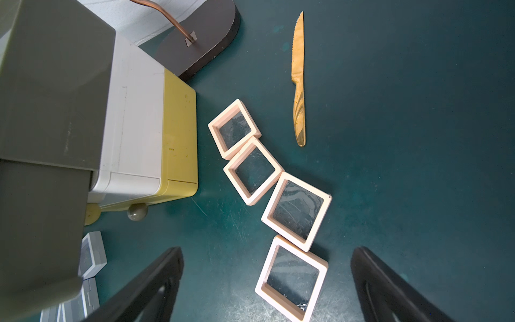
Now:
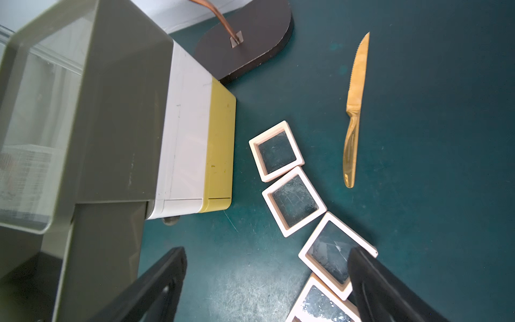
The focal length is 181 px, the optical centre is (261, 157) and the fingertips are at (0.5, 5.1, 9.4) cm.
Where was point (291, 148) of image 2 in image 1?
[246, 121]
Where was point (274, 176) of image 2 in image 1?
[233, 151]
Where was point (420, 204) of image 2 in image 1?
[365, 147]
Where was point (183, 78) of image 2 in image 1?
[130, 65]
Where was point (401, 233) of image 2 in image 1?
[352, 177]
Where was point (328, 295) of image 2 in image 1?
[292, 250]
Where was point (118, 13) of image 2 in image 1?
out of view
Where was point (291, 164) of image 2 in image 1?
[247, 136]
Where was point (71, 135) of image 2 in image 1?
out of view
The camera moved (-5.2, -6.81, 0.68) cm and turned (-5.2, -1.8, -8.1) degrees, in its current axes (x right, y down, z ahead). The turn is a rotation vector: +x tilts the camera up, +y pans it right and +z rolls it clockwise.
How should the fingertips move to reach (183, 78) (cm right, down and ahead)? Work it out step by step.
Match in image 1: (130, 65)
Lens distortion: small
Corrected for the turn = (130, 65) rotated by (5.2, 1.8, 8.1) degrees = (147, 27)
Disparity in y = 27 - 78 = -51 px
Pixels from centre = 27 - 157 = -130 px
Depth = (focal length · move down - pixels from centre · move ahead) / disparity = (181 · (-6.81) - (-130) · 0.68) / (-51) = (-1232.61 - (-88.4)) / (-51) = -1144.21 / (-51) = 22.4 cm
Right of the camera ≈ -9.6 cm
Down from the camera ≈ -9.2 cm
From the fingertips = (right, down, depth) - fingertips = (-9.6, -9.2, 22.4) - (0.5, 5.1, 9.4) = (-10.1, -14.3, 13.0) cm
Between the fingers? no
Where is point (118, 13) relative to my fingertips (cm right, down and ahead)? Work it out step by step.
Match in image 1: out of view, so can't triangulate
Depth by eye ≈ 15.9 cm
Right of the camera ≈ -12.6 cm
Down from the camera ≈ -11.8 cm
From the fingertips = (right, down, depth) - fingertips = (-12.6, -11.8, 15.9) - (0.5, 5.1, 9.4) = (-13.1, -16.9, 6.5) cm
Between the fingers? no
